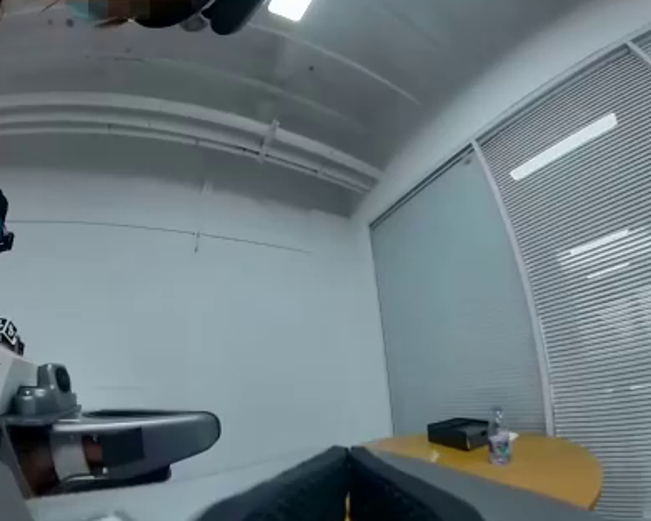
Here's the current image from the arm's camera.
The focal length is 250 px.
Are the camera and the black box at pixel (457, 433) separated by more than 200 centimetres? True or false? False
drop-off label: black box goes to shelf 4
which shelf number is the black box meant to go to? shelf 4
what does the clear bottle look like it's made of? it looks like it's made of clear plastic.
depth from camera for point (442, 353) 135 centimetres
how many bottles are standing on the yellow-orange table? just one
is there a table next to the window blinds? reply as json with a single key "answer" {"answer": "yes"}
